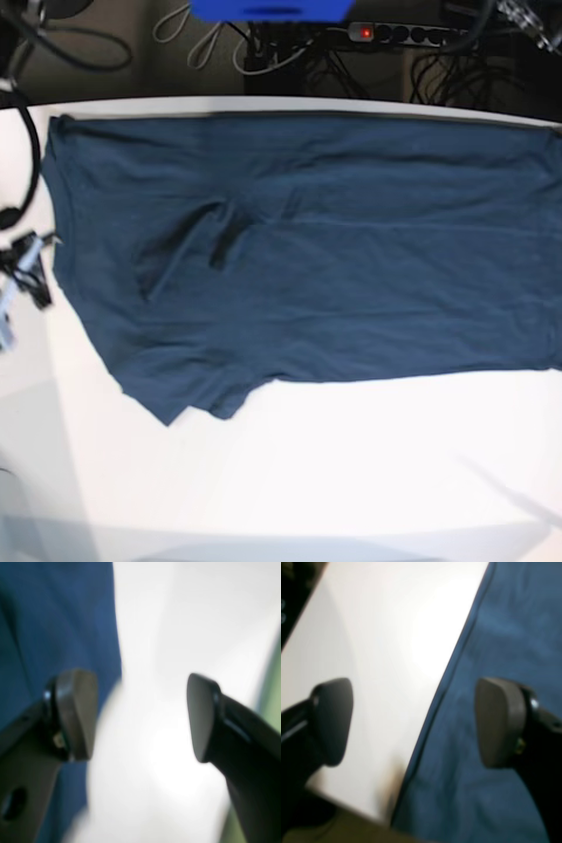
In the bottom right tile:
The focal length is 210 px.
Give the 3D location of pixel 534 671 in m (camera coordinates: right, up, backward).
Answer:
(0.124, 0.034, -0.236)

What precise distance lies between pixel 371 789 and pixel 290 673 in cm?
14.9

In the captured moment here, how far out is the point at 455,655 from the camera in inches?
9.24

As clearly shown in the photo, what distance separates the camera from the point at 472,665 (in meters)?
0.23

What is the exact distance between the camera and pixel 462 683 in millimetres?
230

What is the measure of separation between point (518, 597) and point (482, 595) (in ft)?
0.13

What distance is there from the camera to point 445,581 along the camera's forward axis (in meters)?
0.25

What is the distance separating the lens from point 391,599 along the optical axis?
24.0cm

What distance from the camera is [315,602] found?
0.767 feet

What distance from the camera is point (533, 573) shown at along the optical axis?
25.3 cm

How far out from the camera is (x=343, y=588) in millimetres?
238

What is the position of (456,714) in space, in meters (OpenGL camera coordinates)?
(0.036, -0.013, -0.226)

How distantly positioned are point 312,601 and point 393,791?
22.5 centimetres

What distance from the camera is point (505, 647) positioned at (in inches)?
9.38

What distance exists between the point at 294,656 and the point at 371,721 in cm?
10.9

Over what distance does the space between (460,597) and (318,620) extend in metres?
0.16

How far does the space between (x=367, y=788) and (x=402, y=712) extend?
86 millimetres

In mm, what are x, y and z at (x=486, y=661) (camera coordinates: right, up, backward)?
(71, 46, -235)
